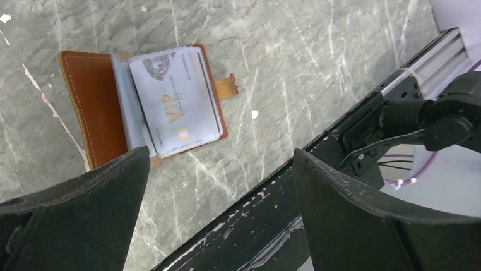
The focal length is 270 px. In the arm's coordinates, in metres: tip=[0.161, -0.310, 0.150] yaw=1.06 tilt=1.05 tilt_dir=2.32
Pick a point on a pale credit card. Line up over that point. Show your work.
Pale credit card: at (172, 94)
Going straight down, the gripper lands at: (166, 148)
Gap right in the picture ≈ 0.003 m
Gap up in the picture ≈ 0.050 m
Picture right, in the arm's axes = (cos(yaw), sin(yaw)) = (cos(1.06), sin(1.06)) = (0.489, 0.872)
Picture up, in the arm's axes = (-sin(yaw), cos(yaw)) = (-0.872, 0.489)
Move = gap right * picture right + gap up * picture up = 0.003 * (0.489, 0.872) + 0.050 * (-0.872, 0.489) = (-0.042, 0.027) m
Target = tip + move = (0.161, -0.310) + (-0.042, 0.027) = (0.119, -0.283) m
Distance to move = sqrt((-0.042)^2 + 0.027^2) = 0.050 m
Lined up before moving (within 0.02 m)? 0.050 >= 0.02, so no
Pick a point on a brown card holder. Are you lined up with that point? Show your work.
Brown card holder: at (86, 67)
Going straight down, the gripper lands at: (166, 148)
Gap right in the picture ≈ -0.069 m
Gap up in the picture ≈ 0.059 m
Picture right, in the arm's axes = (cos(yaw), sin(yaw)) = (cos(1.06), sin(1.06)) = (0.489, 0.872)
Picture up, in the arm's axes = (-sin(yaw), cos(yaw)) = (-0.872, 0.489)
Move = gap right * picture right + gap up * picture up = -0.069 * (0.489, 0.872) + 0.059 * (-0.872, 0.489) = (-0.085, -0.031) m
Target = tip + move = (0.161, -0.310) + (-0.085, -0.031) = (0.076, -0.341) m
Distance to move = sqrt((-0.085)^2 + (-0.031)^2) = 0.090 m
Lined up (within 0.02 m)? 0.090 >= 0.02, so no
